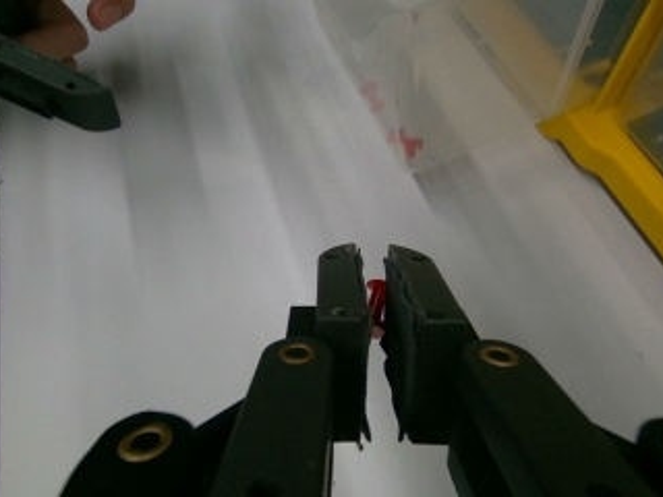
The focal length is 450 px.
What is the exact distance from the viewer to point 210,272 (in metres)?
0.213

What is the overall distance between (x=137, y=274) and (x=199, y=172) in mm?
62

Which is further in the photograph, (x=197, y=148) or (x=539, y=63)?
(x=197, y=148)

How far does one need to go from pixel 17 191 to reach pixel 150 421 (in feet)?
0.836

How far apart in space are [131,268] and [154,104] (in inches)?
4.20

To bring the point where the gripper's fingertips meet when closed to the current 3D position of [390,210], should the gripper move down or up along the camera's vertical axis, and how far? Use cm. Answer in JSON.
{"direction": "up", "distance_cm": 2.5}

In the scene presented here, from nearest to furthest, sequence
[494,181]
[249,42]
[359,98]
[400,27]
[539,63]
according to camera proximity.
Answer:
[400,27]
[539,63]
[494,181]
[359,98]
[249,42]

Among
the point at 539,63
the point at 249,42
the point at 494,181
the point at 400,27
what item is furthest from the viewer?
the point at 249,42

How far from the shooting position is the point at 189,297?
8.22 inches

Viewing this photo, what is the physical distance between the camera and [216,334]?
0.654 ft

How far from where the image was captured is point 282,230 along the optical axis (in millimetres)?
217

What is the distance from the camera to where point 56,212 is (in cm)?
24.2

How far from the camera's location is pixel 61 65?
0.488 ft

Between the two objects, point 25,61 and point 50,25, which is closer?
point 25,61

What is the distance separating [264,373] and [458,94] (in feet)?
0.432

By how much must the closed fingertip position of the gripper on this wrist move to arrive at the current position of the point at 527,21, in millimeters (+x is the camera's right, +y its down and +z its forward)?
(53, -77, 27)

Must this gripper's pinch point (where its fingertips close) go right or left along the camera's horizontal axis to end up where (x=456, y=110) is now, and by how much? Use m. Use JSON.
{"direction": "right", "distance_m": 0.039}

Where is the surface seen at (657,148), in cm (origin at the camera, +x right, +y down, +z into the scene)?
(12.6, -3.9, 17.3)

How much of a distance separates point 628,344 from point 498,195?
3.15 inches

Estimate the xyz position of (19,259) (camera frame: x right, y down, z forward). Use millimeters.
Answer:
(-162, 6, 231)

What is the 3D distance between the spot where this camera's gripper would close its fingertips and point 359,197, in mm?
110

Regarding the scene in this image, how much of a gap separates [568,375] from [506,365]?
126 millimetres

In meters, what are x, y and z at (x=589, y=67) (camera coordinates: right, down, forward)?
(0.096, -0.068, 0.167)

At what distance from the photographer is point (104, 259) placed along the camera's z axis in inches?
8.84

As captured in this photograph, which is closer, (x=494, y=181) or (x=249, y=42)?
(x=494, y=181)

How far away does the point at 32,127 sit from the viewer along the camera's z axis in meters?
0.274

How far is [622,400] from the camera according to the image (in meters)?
0.165
